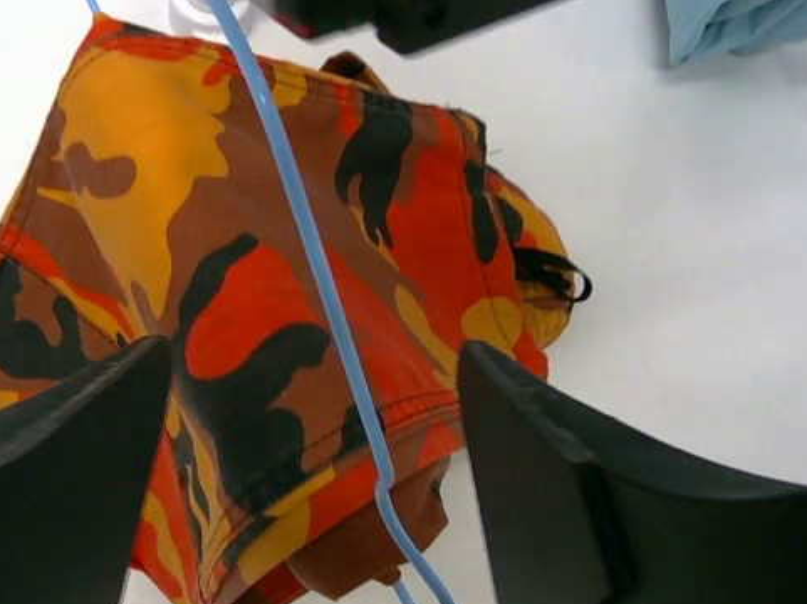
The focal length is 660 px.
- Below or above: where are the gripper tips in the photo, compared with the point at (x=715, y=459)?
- In the photo, the gripper tips are above the point at (x=715, y=459).
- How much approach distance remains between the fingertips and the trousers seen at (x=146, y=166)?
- 9.9 cm forward.
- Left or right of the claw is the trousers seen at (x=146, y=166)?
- Should be left.
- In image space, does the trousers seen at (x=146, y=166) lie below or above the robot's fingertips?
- In the image, the trousers seen at (x=146, y=166) is above the robot's fingertips.
